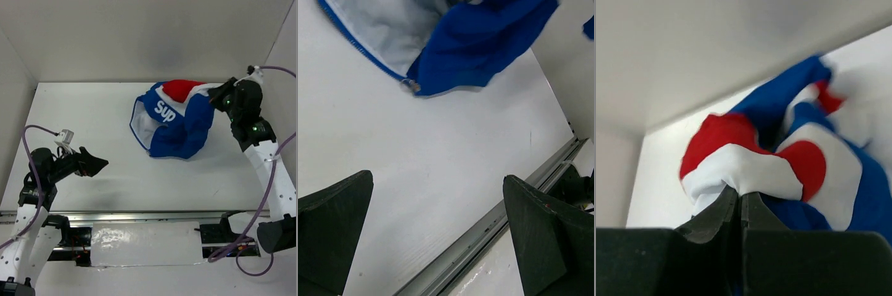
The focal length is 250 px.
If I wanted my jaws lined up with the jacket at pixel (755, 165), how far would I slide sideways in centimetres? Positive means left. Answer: -0.8
